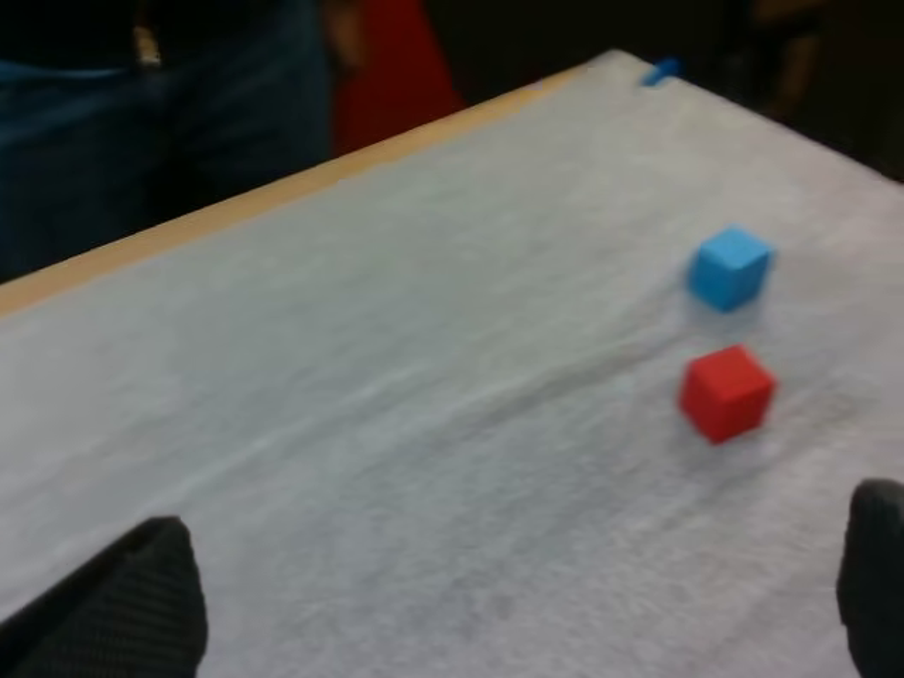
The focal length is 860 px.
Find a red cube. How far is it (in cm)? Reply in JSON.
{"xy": [726, 391], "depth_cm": 51.8}
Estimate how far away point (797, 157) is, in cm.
77.4
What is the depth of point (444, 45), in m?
1.16
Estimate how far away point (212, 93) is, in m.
0.78
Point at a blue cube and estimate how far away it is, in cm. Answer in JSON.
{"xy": [729, 267], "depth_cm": 60.2}
